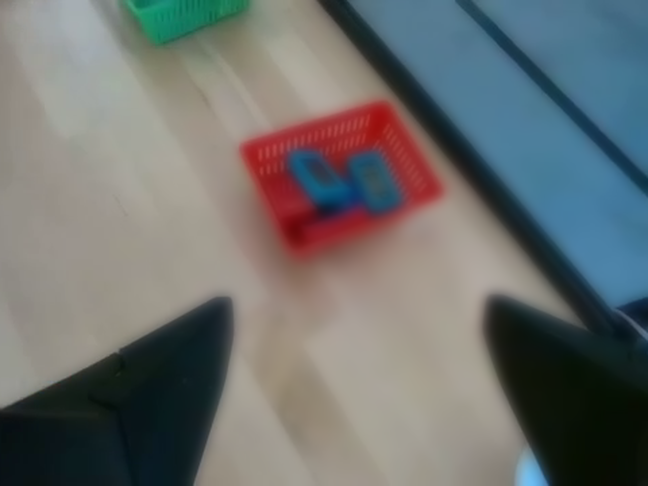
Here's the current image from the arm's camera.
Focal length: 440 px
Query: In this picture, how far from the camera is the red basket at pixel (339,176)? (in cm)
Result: 43.7 centimetres
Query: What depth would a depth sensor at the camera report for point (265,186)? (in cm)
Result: 39.9 centimetres
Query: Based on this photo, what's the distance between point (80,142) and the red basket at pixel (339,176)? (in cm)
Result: 25.3 centimetres
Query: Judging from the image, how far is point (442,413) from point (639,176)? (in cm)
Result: 168.4 centimetres
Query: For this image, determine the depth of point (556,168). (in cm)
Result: 156.6 centimetres
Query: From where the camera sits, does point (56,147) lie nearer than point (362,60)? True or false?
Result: True
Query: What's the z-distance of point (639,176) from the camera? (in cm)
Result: 160.9 centimetres
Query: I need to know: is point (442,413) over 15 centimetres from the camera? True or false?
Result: True
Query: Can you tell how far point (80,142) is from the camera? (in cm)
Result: 41.9 centimetres
